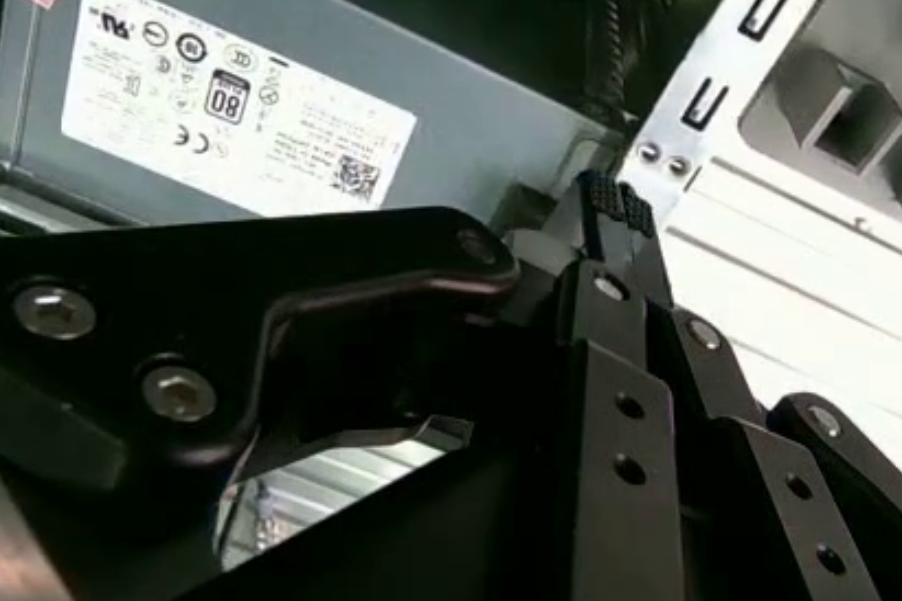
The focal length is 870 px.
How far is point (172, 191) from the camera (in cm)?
21.6
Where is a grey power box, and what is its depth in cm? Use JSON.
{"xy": [257, 23], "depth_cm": 19.2}
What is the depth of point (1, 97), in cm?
20.4
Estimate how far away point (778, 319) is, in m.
0.43
